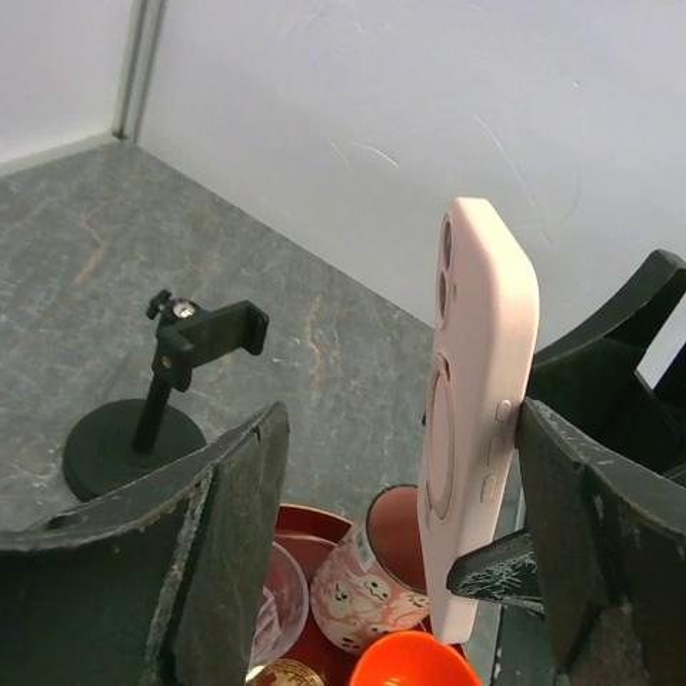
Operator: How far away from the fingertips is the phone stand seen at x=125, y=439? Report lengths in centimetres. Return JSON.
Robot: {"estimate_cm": 39.4}
